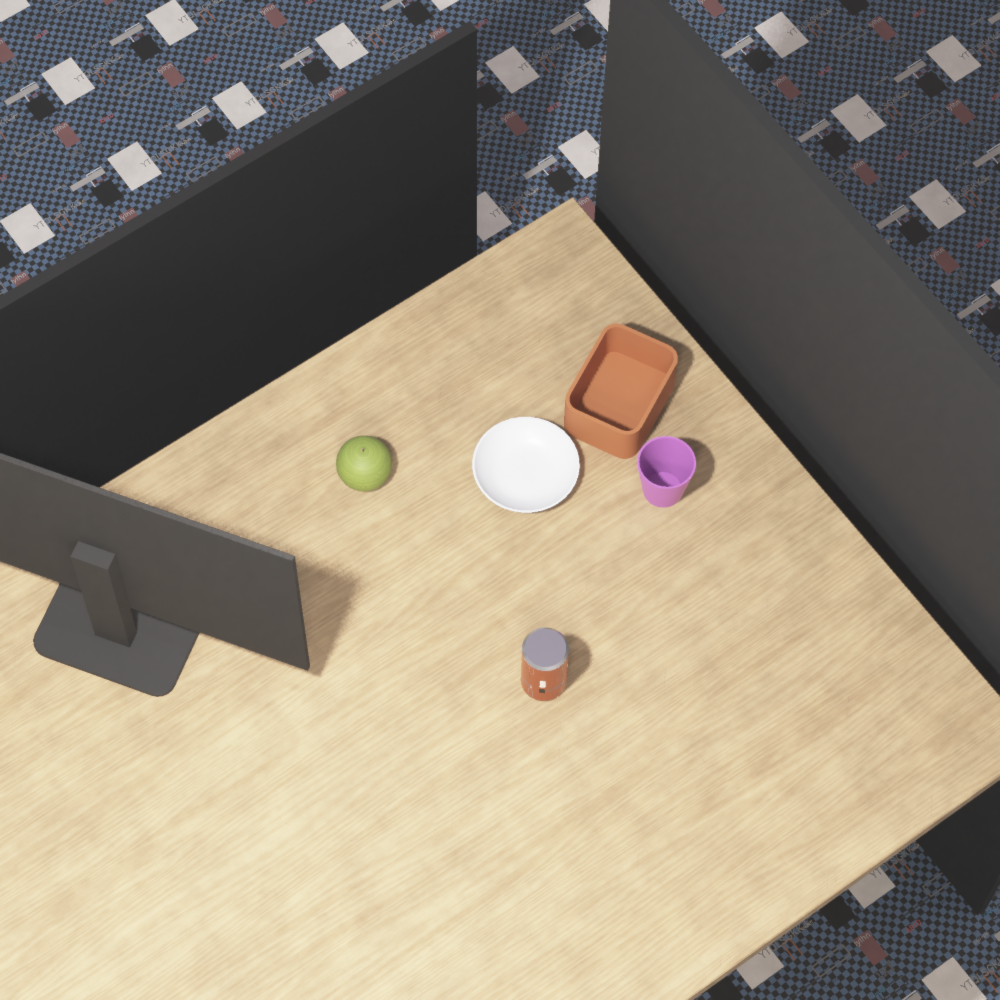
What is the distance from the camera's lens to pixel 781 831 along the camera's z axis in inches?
153.78

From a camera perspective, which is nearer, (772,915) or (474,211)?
(772,915)

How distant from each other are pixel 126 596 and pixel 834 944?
4.953 ft

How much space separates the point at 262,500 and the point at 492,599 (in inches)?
14.81

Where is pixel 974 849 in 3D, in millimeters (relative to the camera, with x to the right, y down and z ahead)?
(783, 577, 4599)

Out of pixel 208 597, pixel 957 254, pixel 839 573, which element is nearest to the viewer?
pixel 208 597

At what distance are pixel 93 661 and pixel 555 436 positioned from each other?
757 millimetres

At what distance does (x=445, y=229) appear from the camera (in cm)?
480.8

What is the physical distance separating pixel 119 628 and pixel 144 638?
0.07m

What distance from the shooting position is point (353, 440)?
409.3 centimetres

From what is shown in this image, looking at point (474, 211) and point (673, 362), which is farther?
point (474, 211)

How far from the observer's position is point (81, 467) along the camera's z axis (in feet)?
15.29

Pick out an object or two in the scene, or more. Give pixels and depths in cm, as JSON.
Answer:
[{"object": "bowl", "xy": [525, 464], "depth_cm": 415.1}, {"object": "bin", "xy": [620, 391], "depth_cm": 420.7}]

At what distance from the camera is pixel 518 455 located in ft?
13.64

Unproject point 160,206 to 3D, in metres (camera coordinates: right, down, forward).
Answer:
(-0.512, -0.443, 4.202)

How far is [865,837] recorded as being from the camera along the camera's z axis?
3.90 metres

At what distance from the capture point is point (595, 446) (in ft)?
13.67

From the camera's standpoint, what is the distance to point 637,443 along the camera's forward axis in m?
4.13
